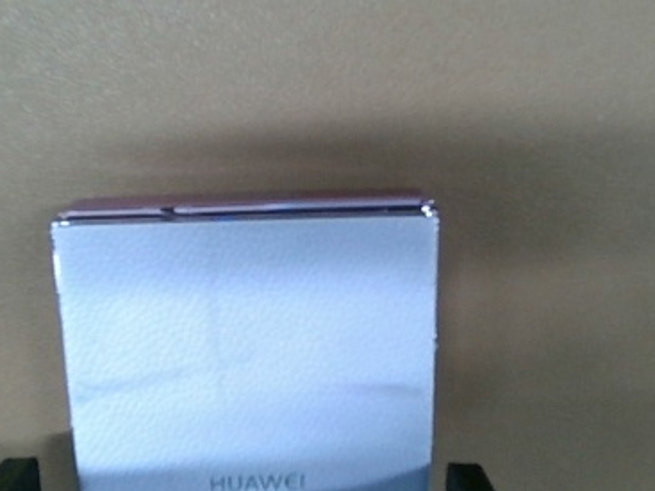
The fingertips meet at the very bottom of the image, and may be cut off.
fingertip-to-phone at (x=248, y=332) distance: 5 cm
